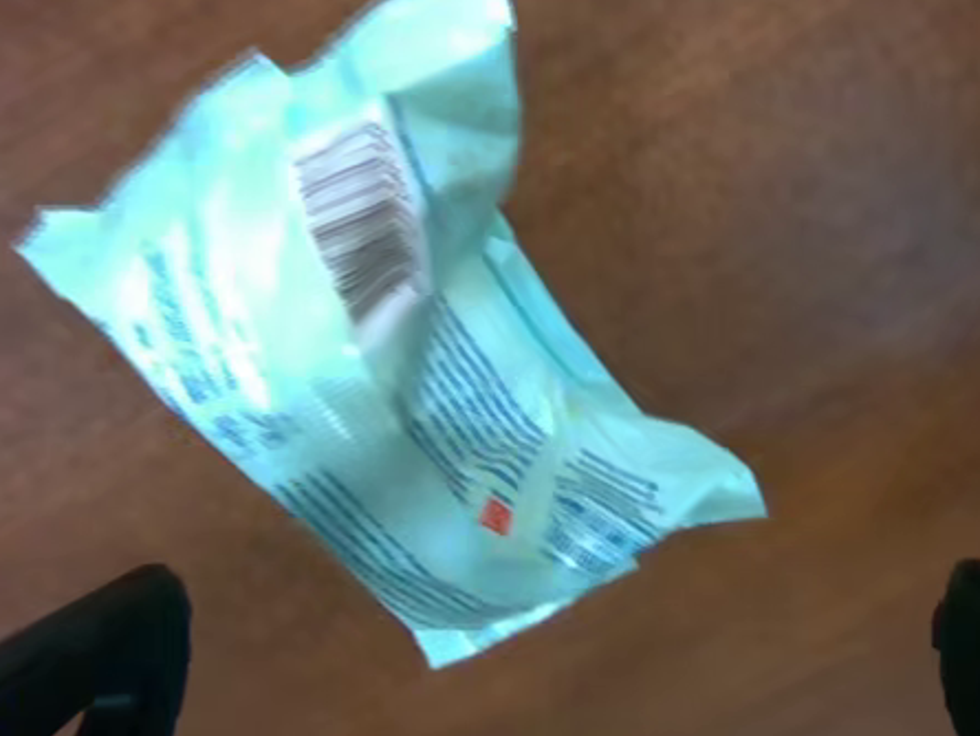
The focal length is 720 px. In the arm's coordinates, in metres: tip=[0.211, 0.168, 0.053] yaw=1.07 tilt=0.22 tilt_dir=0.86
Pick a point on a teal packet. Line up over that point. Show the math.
Teal packet: at (296, 269)
Where the gripper would land: (535, 419)
Error right in the image ~ -0.033 m
Error up in the image ~ 0.040 m
Image right, in the arm's axes = (cos(yaw), sin(yaw)) = (cos(1.07), sin(1.07)) = (0.480, 0.877)
Image up, in the arm's axes = (-sin(yaw), cos(yaw)) = (-0.877, 0.480)
Move = error right * image right + error up * image up = -0.033 * (0.480, 0.877) + 0.040 * (-0.877, 0.480) = (-0.051, -0.010) m
Target = tip + move = (0.211, 0.168) + (-0.051, -0.010) = (0.160, 0.158) m
Length of the move = sqrt((-0.051)**2 + (-0.010)**2) = 0.052 m
Lined up to begin with (within 0.02 m)? 0.052 >= 0.02, so no
